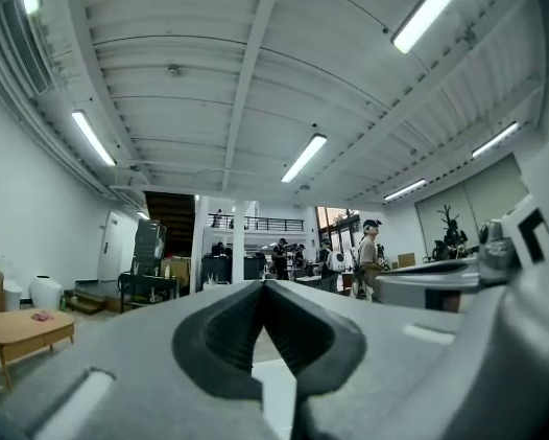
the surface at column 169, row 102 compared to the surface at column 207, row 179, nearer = The surface at column 169, row 102.
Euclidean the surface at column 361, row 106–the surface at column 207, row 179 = 9 feet.
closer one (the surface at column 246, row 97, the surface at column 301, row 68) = The surface at column 301, row 68.
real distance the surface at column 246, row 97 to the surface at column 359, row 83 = 4 feet.
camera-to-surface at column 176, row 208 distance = 11 feet.
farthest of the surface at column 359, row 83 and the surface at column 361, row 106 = The surface at column 361, row 106.
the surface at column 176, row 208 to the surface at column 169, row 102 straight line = 9 feet.
